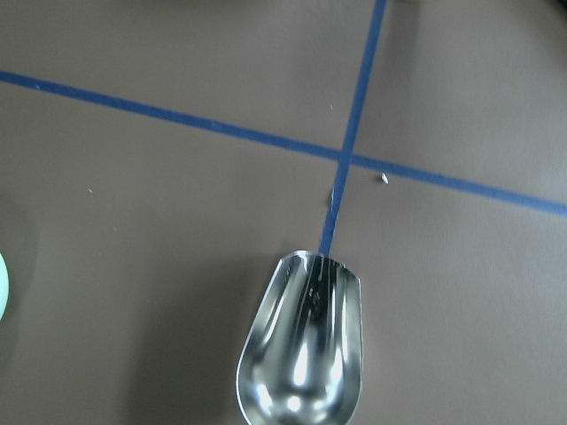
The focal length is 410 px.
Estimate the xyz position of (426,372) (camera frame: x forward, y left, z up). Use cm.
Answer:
(35.6, -12.3, -14.0)

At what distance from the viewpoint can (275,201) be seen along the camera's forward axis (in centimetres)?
36.5

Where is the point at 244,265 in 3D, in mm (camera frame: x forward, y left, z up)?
(361, 35, -48)

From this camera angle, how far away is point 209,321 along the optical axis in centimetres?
35.7

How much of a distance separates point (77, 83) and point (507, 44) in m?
0.397

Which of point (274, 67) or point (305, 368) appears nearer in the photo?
point (305, 368)

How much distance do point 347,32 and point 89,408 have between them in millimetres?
405

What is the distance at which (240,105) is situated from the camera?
372 millimetres

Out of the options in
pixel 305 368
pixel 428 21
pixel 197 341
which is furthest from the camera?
pixel 428 21

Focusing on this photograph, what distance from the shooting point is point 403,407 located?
35.3 cm

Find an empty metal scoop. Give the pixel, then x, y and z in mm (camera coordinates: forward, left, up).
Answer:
[301,353], at (327, -14, -114)

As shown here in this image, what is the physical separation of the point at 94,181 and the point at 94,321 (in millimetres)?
123

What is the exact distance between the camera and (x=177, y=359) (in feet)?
1.162

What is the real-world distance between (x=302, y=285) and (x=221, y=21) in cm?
25.1

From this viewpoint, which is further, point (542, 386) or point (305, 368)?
point (542, 386)

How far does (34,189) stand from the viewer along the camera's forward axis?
36.5 centimetres

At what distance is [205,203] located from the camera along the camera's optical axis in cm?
36.5

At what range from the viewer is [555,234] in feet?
1.199
